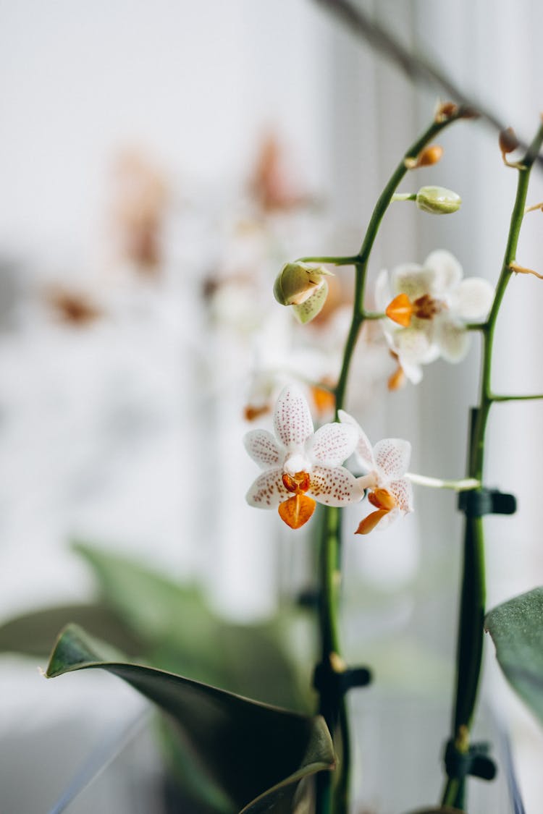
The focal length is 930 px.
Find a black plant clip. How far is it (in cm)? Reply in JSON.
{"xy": [486, 502], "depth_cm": 30.2}
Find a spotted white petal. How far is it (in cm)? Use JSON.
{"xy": [292, 417], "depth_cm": 29.7}
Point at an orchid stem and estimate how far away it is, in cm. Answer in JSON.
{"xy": [444, 483], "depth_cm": 30.5}
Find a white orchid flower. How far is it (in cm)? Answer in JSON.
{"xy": [301, 461], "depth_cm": 29.5}
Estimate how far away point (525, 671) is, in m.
0.254
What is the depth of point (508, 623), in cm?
27.8
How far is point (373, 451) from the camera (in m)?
0.298
